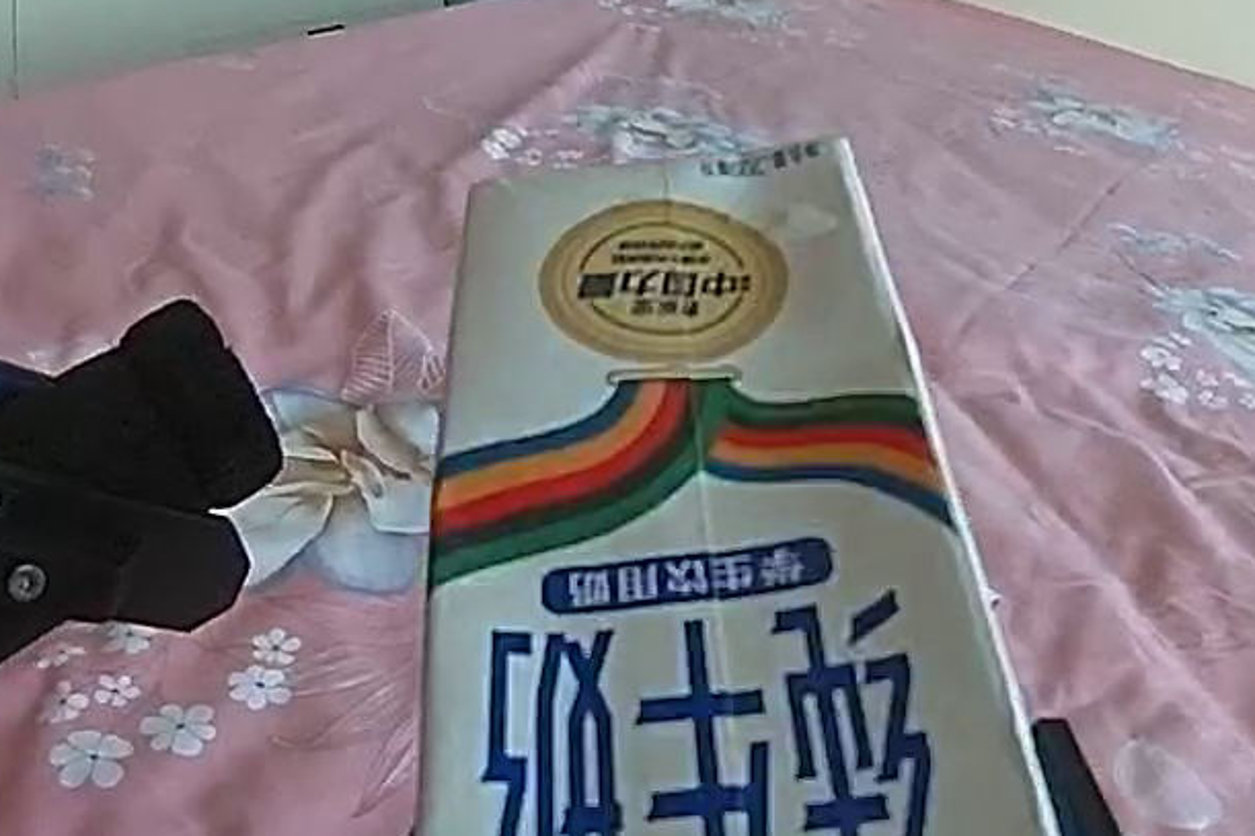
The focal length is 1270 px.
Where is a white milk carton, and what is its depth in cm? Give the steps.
Position in the image: (715, 670)
Edge pixels: (419, 756), (1022, 699)
Span in the image = sqrt((1022 - 419)^2 + (756 - 699)^2) = 606 px
Real span ≈ 4.6 cm
Distance from the camera = focal length * real span / span in the image = 1270 * 4.6 / 606 = 9.6 cm
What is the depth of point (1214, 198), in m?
1.416
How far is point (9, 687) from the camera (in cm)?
43.6
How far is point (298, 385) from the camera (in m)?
0.684
